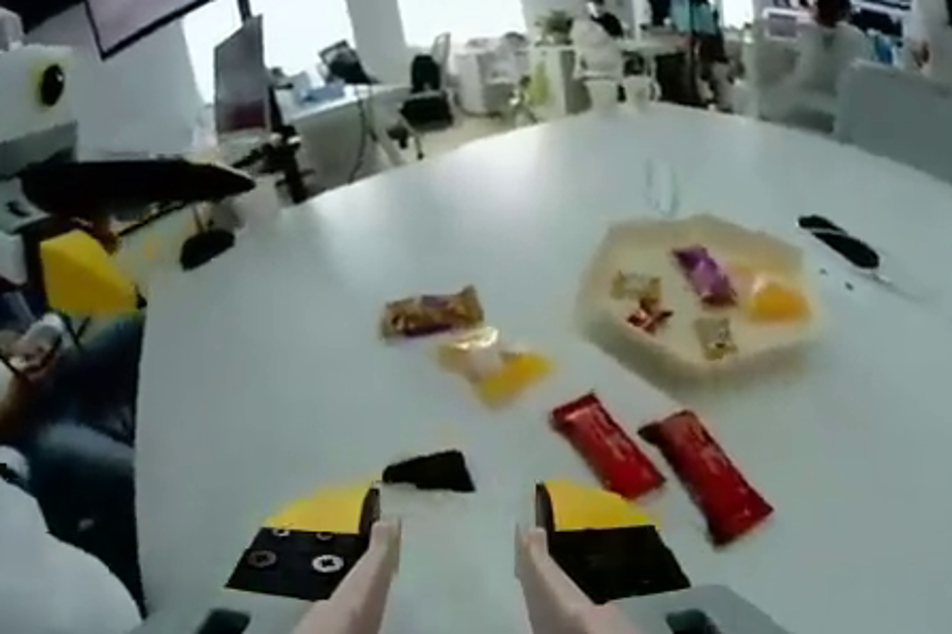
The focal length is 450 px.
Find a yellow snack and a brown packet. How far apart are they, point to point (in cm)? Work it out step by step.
Yellow snack: pixel (498, 366), depth ≈ 30.5 cm
Brown packet: pixel (434, 312), depth ≈ 37.1 cm
Offset across the image ≈ 5.7 cm
Depth offset = 37.1 - 30.5 = 6.6 cm
Total distance = √(offset across the image² + depth offset²) = √(5.7² + 6.6²) = 8.7 cm
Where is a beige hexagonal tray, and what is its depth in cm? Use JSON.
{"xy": [611, 319], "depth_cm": 31.5}
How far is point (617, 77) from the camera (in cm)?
300.8
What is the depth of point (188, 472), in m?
0.268
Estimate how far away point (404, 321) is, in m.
0.369
